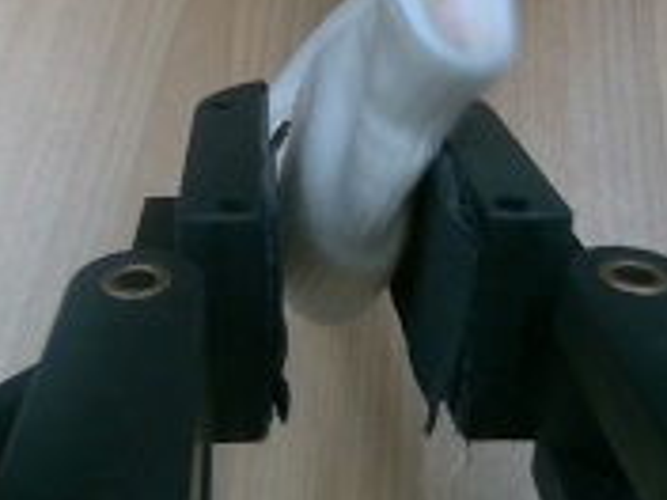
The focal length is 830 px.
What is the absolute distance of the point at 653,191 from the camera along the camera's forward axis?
136mm

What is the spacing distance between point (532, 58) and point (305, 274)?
69 mm

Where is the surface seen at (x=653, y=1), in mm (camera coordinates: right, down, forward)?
(58, -45, 149)

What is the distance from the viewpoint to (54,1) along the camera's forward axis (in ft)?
0.522

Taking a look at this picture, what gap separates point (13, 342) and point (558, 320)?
9.1 cm

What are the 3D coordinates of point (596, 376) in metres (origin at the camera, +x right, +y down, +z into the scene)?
(0.022, 0.011, 0.072)

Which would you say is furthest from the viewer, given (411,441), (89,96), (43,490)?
(89,96)

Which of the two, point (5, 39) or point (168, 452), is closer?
point (168, 452)

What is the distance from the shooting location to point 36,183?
0.472 feet

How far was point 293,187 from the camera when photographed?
0.319 ft

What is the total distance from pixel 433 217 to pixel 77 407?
4.5 centimetres

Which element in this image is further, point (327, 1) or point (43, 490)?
point (327, 1)

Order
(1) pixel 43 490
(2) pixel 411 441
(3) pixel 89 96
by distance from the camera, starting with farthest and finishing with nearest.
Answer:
(3) pixel 89 96 > (2) pixel 411 441 > (1) pixel 43 490

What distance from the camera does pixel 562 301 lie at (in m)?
0.081

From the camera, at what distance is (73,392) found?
0.063 meters

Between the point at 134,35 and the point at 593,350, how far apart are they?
113 millimetres

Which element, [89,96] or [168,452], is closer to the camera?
[168,452]

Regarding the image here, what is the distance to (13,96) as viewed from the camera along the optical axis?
0.151 meters

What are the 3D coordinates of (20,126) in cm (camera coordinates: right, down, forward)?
(-5.9, -2.3, 14.9)

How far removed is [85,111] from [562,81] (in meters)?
0.086

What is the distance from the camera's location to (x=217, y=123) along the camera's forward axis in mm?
97

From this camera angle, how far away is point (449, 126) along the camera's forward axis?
0.286 feet
